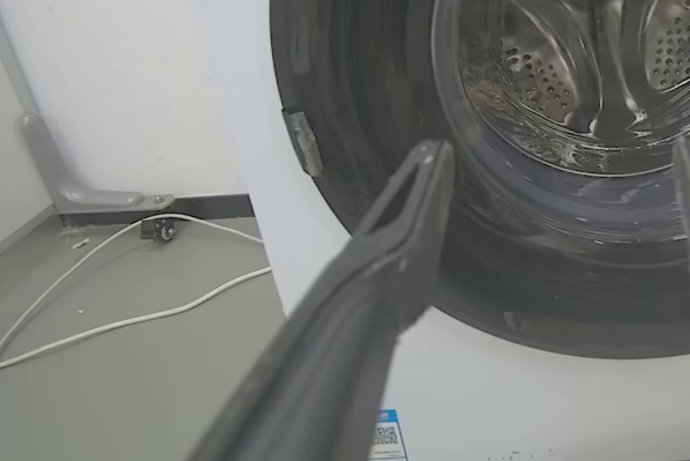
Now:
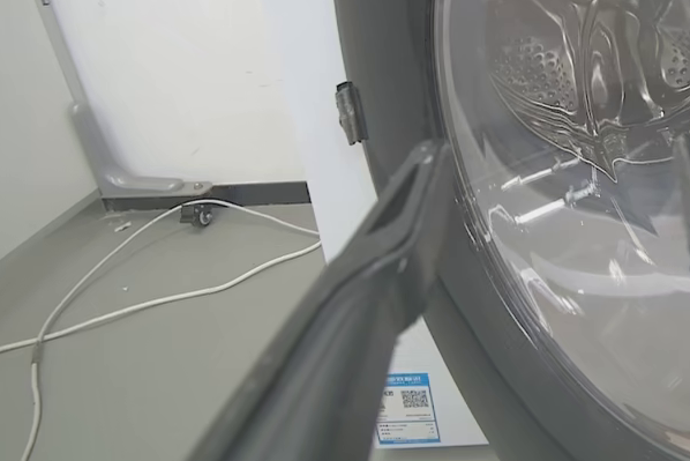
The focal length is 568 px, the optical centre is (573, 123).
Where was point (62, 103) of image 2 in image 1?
[12, 114]
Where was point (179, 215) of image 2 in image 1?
[139, 231]
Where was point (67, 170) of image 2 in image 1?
[19, 185]
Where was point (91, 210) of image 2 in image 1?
[47, 227]
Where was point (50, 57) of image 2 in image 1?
out of view
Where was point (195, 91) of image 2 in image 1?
[154, 100]
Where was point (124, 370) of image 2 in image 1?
[77, 401]
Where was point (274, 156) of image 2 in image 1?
[234, 168]
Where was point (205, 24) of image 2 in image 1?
[162, 29]
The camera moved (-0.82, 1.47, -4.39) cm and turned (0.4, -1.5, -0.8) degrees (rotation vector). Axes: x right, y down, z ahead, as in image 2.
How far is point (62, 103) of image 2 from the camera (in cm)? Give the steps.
Match in image 1: (12, 114)
Lens distortion: too large to triangulate
Depth: about 104.0 cm
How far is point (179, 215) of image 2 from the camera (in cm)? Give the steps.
Match in image 1: (139, 231)
Lens distortion: too large to triangulate
Depth: about 113.8 cm
